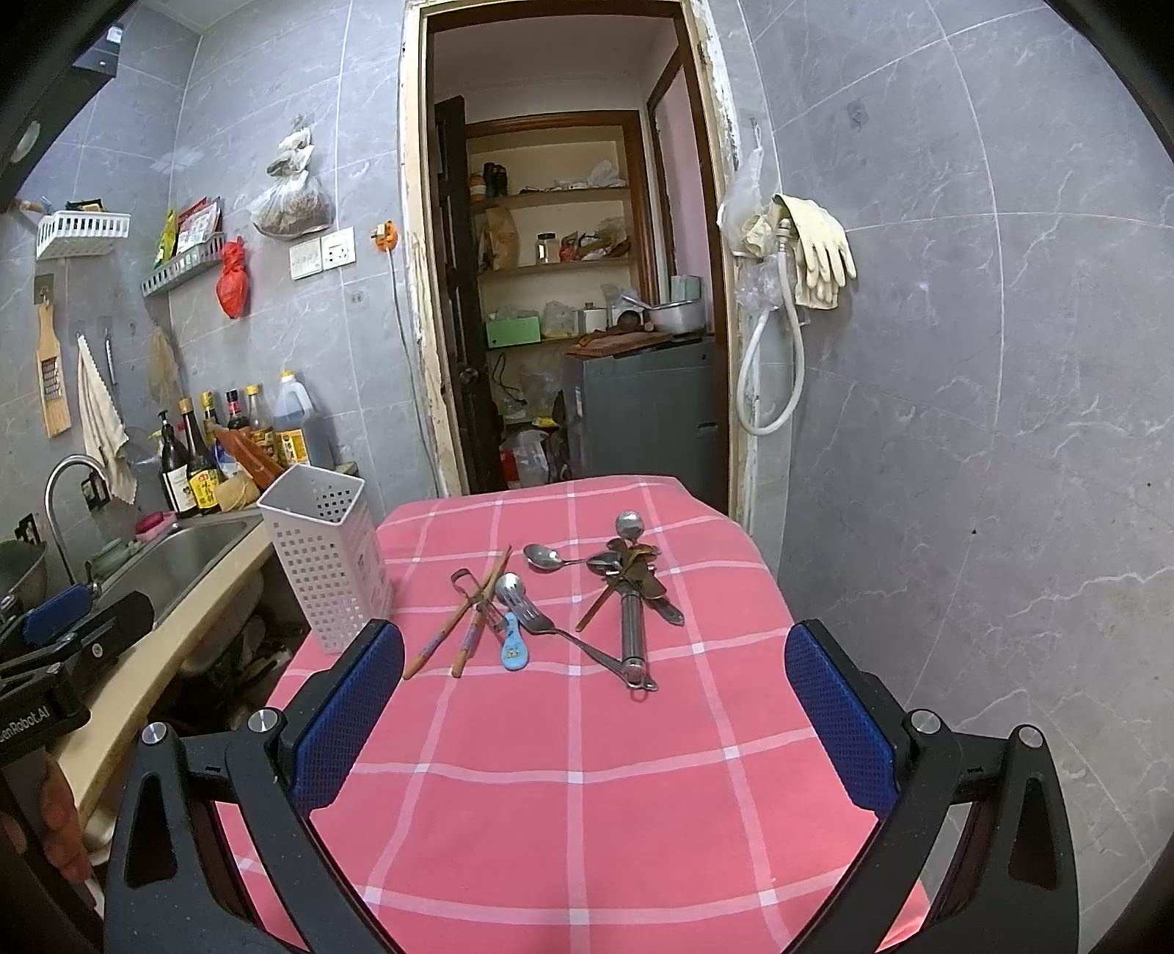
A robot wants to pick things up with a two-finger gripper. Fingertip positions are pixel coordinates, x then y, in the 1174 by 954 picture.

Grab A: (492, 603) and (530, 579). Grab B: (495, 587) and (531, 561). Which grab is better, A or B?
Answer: A

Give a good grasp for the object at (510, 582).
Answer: [[495, 600], [526, 581]]

